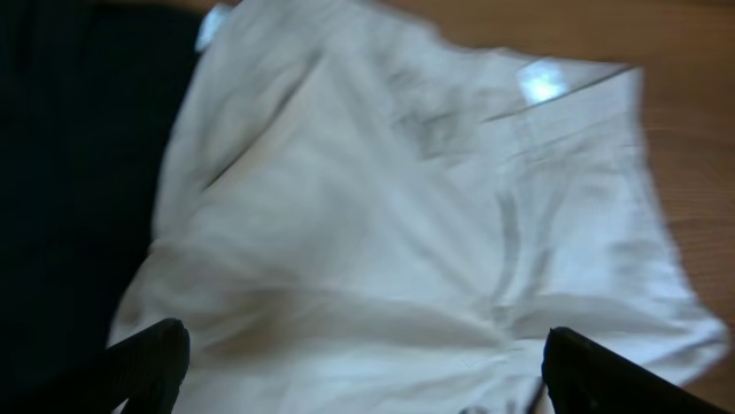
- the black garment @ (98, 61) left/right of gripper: left
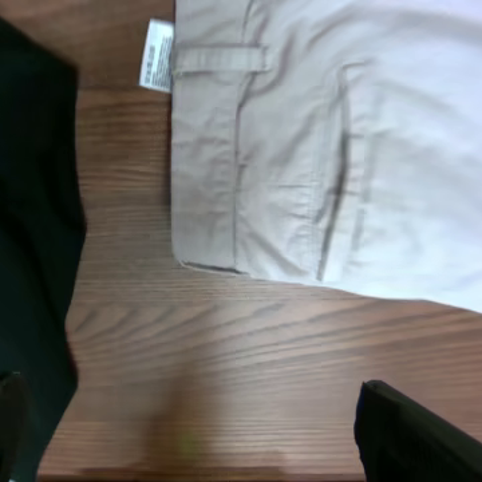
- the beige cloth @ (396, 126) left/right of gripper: right
